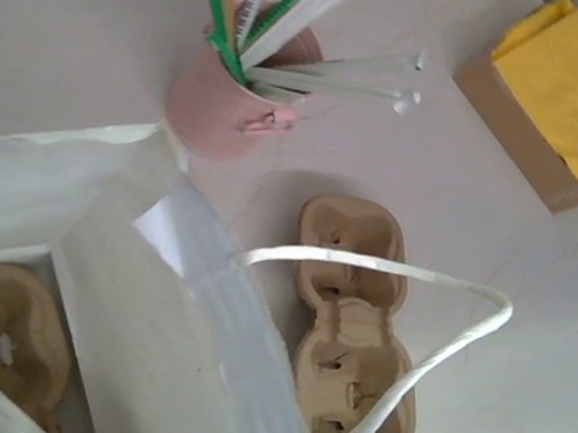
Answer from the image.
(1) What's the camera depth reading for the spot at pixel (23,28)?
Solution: Approx. 47.1 centimetres.
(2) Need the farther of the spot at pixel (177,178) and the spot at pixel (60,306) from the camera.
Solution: The spot at pixel (60,306).
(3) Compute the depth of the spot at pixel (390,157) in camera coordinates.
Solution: Approx. 62.2 centimetres.
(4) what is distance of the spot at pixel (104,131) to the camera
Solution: Approx. 21.1 centimetres.
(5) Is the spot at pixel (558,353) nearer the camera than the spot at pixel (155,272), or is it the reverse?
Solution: The spot at pixel (155,272).
